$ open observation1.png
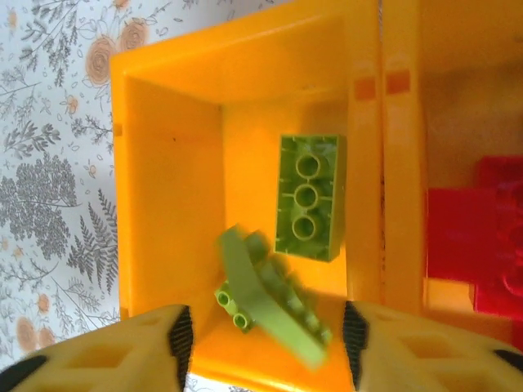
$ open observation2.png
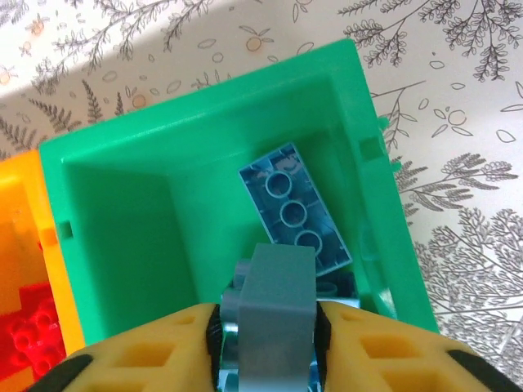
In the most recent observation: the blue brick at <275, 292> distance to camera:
7.9 cm
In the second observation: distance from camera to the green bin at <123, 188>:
14.3 cm
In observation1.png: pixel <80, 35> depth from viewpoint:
28.3 cm
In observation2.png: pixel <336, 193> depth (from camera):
17.0 cm
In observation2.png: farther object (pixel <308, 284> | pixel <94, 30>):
pixel <94, 30>
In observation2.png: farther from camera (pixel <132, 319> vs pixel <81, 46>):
pixel <81, 46>
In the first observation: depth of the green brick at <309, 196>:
16.5 cm
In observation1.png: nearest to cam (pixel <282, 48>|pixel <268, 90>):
pixel <282, 48>
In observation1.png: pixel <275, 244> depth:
17.1 cm
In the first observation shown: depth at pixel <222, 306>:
20.0 cm
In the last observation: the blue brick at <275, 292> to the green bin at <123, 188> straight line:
9.6 cm
